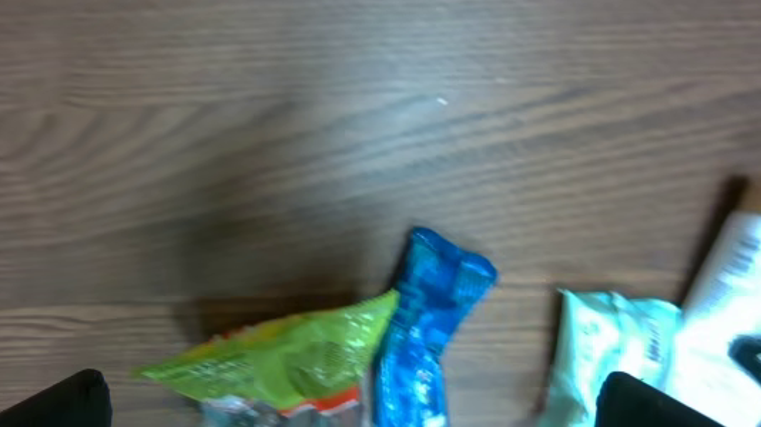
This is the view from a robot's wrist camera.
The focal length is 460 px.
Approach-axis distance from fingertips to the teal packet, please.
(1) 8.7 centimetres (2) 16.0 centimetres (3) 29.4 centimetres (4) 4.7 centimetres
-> (2)
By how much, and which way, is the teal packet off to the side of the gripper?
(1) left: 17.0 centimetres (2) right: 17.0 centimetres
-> (2)
